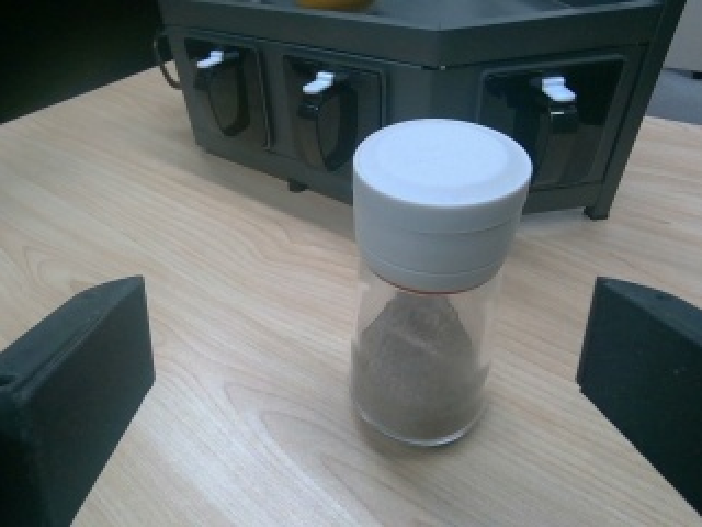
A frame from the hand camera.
delta depth the point at (316, 124) vs the point at (696, 433)?
[1] 43.6cm
[2] 24.0cm
Answer: [2] 24.0cm
delta depth the point at (290, 398) vs the jar at (433, 286)?
[1] 9.0cm
[2] 17.4cm
[3] 4.6cm
Answer: [1] 9.0cm
delta depth the point at (659, 130) vs the point at (330, 273)?
[1] 22.0cm
[2] 14.3cm
[3] 33.9cm
Answer: [2] 14.3cm
Give an estimate of the distance between the jar at (433, 286) and the point at (222, 104).
[1] 45.4cm
[2] 28.9cm
Answer: [2] 28.9cm
please estimate depth for the point at (358, 363)
[1] 21.5cm
[2] 64.0cm
[3] 37.1cm
[4] 110.4cm
Answer: [1] 21.5cm
